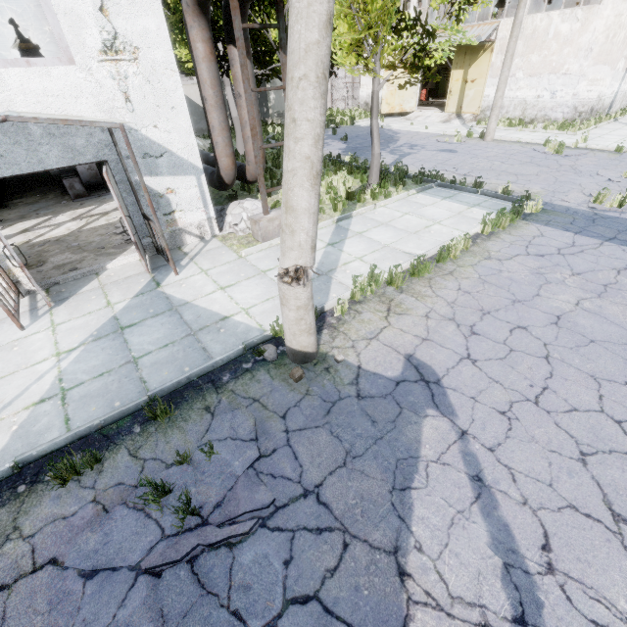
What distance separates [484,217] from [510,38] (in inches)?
513

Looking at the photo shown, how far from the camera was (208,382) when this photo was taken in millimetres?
4621

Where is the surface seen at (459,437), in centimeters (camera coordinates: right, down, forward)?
(174, 147, 373)

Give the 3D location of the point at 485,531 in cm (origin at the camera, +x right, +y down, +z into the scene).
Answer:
(163, 207, 297)

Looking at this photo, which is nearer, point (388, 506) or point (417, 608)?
point (417, 608)

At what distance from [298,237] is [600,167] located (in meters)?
14.8

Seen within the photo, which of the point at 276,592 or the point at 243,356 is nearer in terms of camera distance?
the point at 276,592

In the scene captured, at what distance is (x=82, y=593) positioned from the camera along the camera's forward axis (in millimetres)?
2779

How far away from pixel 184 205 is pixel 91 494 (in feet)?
22.0

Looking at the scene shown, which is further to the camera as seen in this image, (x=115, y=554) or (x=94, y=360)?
(x=94, y=360)

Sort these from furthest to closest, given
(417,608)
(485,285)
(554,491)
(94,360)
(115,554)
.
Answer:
(485,285)
(94,360)
(554,491)
(115,554)
(417,608)

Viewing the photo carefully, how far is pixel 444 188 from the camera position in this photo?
36.3ft

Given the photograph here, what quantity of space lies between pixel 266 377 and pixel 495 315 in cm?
403

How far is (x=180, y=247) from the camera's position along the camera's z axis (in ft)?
27.6

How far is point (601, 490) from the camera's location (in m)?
3.19

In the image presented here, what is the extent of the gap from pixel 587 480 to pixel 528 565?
120 cm

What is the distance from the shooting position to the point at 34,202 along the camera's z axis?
12281mm

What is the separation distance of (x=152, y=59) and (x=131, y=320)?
5.36 meters

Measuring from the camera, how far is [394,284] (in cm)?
631

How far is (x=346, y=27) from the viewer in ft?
25.8

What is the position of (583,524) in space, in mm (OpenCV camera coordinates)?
(2556, 1999, 2969)

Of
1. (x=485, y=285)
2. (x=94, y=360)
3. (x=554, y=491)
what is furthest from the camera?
(x=485, y=285)

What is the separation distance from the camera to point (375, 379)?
4.49m
